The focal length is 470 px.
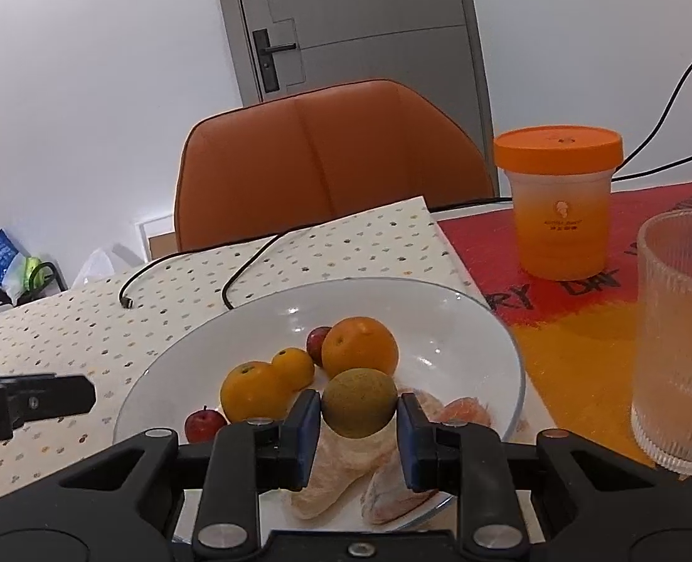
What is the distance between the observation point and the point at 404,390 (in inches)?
9.43

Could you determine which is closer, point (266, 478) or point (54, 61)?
point (266, 478)

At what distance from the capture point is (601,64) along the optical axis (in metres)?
0.844

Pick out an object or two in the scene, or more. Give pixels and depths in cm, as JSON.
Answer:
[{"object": "big orange", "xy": [360, 345], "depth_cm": 24.2}, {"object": "round green-brown fruit", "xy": [358, 401], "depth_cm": 13.1}, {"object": "peeled citrus segments", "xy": [342, 470], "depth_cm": 19.5}, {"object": "orange-lidded cup", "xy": [558, 201], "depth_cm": 30.8}, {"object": "white plate", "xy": [474, 315], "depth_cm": 24.6}]

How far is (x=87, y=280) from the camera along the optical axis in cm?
157.3

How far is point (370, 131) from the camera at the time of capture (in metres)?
0.703

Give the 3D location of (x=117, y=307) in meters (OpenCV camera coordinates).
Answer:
(-0.249, 0.027, 0.466)

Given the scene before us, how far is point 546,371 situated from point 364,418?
166 millimetres

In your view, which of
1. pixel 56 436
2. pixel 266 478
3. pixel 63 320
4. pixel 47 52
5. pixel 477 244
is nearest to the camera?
pixel 266 478

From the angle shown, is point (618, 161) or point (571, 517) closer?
point (571, 517)

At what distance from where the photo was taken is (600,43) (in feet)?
2.685

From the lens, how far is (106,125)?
158.0cm

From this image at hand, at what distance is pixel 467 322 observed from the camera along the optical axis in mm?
249

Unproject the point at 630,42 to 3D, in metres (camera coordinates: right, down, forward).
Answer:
(0.557, -0.477, 0.715)

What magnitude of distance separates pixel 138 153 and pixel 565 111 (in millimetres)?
1479

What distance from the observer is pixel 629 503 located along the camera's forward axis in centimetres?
5.6

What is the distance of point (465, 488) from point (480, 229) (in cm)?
41.4

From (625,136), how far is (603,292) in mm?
747
